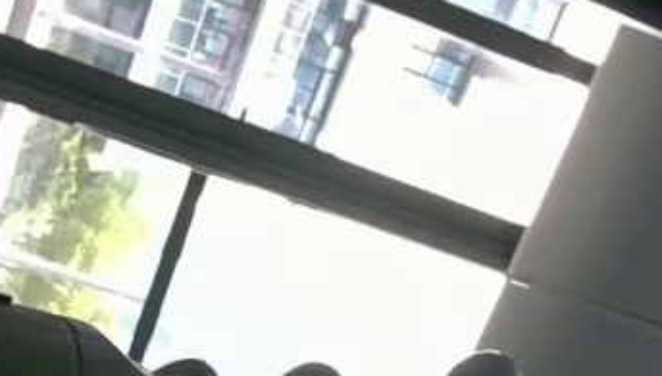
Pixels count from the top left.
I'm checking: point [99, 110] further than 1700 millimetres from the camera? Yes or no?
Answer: yes
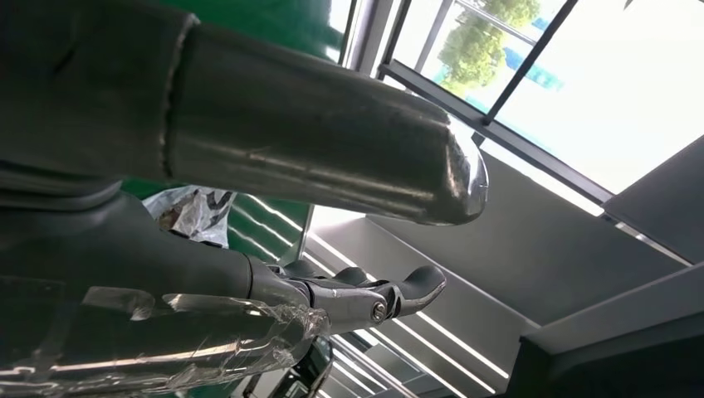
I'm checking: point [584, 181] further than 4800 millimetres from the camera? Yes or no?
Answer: no
